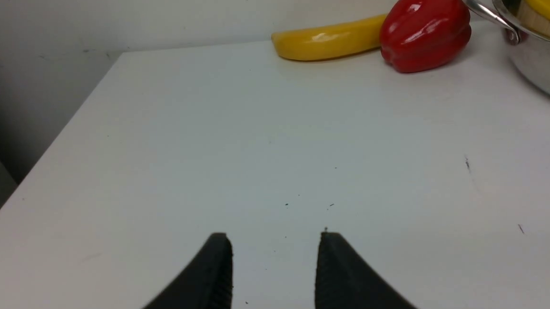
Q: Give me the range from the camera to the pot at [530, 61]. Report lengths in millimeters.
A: 379
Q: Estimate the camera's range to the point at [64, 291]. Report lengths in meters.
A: 0.290
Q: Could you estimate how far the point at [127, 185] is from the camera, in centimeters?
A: 37.1
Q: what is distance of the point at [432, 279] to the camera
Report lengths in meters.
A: 0.265
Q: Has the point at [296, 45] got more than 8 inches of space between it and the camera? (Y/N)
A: Y
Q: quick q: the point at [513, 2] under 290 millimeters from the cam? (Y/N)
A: N
